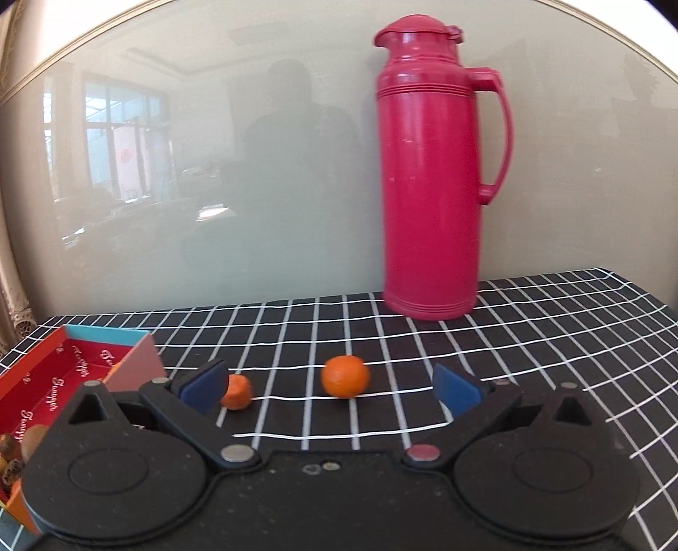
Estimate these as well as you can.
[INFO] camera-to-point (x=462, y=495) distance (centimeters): 4
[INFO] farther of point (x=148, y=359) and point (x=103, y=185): point (x=103, y=185)
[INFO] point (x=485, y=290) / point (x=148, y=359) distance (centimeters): 45
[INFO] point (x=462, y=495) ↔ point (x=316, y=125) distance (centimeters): 45
